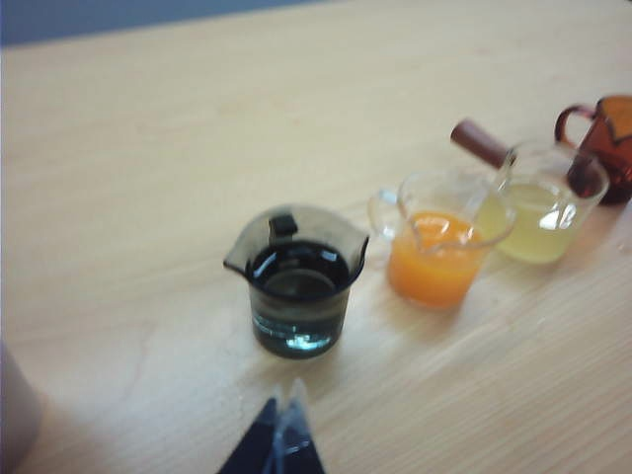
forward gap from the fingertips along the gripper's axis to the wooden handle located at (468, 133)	24 centimetres
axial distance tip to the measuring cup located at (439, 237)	15 centimetres
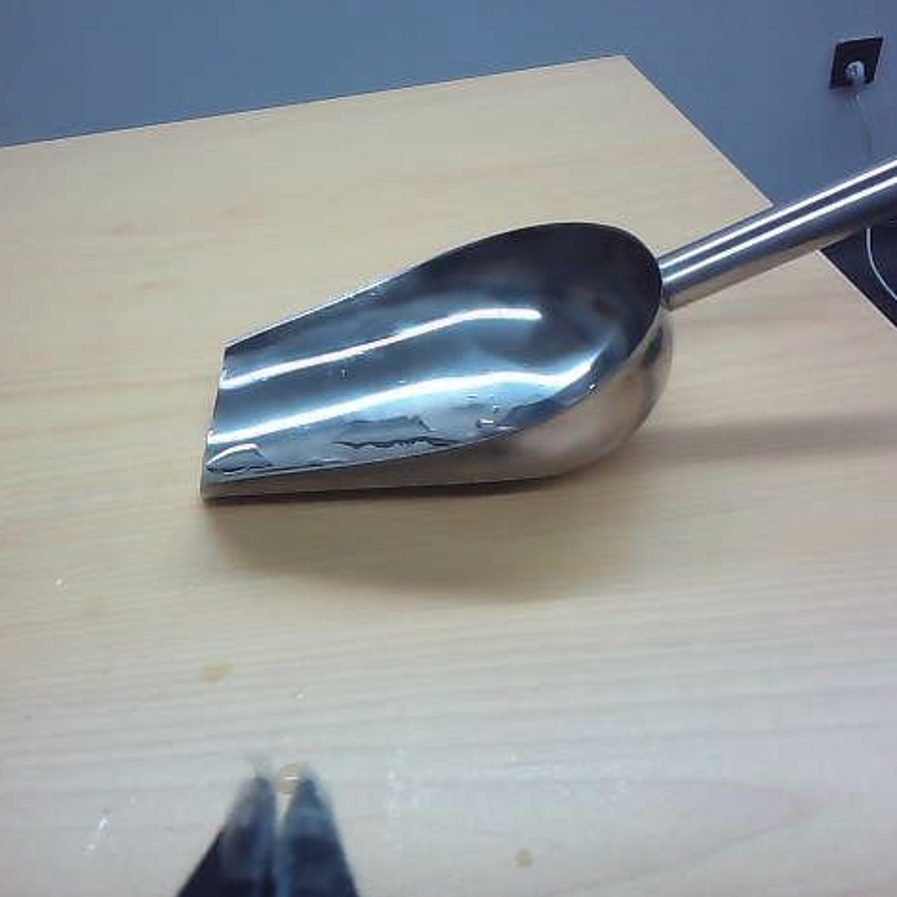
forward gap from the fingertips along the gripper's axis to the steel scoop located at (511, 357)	22 centimetres
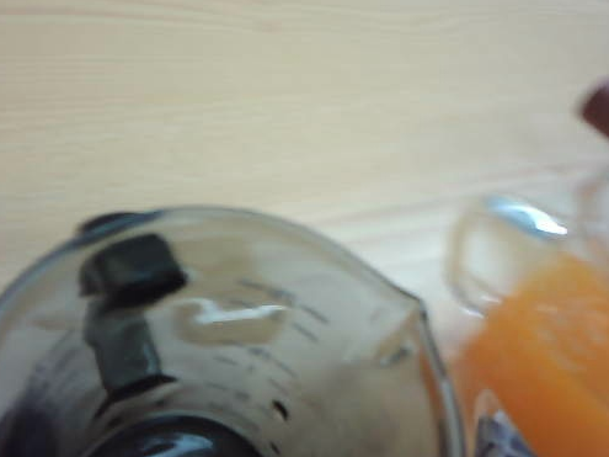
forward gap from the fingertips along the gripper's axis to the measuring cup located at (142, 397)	2 centimetres
